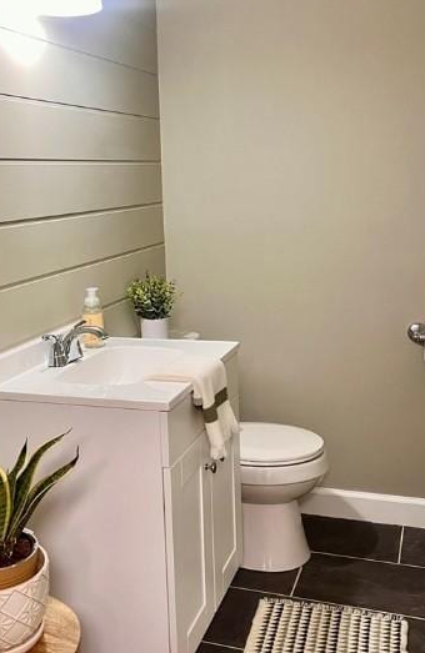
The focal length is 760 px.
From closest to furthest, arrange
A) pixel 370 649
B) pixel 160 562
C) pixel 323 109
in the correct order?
pixel 160 562 → pixel 370 649 → pixel 323 109

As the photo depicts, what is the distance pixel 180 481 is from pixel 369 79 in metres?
1.65

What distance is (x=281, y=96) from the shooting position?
9.29 ft

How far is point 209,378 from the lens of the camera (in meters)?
1.99

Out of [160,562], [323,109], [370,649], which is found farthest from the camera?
[323,109]

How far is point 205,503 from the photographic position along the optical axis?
207 centimetres

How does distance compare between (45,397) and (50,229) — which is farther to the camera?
(50,229)

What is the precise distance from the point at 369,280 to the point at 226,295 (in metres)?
0.56

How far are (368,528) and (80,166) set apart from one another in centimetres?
171

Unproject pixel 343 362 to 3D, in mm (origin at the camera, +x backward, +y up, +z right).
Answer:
(-2907, -138, 496)

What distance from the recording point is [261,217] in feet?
9.60

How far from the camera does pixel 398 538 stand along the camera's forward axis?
284 cm

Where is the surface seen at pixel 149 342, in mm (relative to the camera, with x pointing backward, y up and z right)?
(-2402, -51, -200)

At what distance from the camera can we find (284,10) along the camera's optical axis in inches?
109

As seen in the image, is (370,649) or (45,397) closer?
(45,397)

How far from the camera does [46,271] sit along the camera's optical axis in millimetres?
2201

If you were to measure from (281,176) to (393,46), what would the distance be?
1.92 feet

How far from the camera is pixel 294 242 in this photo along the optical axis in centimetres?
290

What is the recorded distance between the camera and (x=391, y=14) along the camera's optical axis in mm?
2657

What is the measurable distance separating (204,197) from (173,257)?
10.7 inches

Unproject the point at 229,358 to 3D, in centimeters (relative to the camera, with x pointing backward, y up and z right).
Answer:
(-229, -10, 5)

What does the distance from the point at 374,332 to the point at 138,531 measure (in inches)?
54.4

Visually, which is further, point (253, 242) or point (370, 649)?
point (253, 242)
